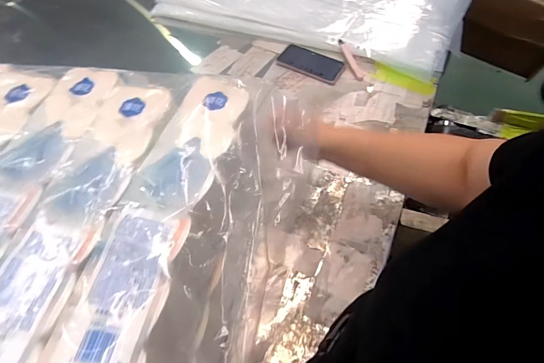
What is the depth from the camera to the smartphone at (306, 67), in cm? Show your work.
Edge pixels: (280, 53), (341, 75)
Real size across the line of sight ≈ 16.3 cm
Apparent size = √((341 - 280)² + (75 - 53)²) = 65 px
Focal length ≈ 350 px
Distance from the camera = focal length · real size / apparent size = 350 · 16.3 / 65 = 87.8 cm
